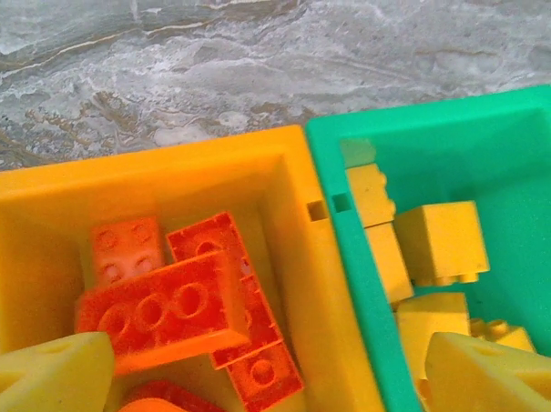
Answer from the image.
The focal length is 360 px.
In this wrist-cam shot, is the green bin at 369,300 on the left or the right side of the fingers? Return JSON.
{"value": "right"}
Operator question: is the yellow-orange bin at 296,227 to the gripper's left in this view? Return JSON.
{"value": false}
how much further forward from the gripper tips to the green bin at 369,300
(in mm) Return JSON.
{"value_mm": 33}
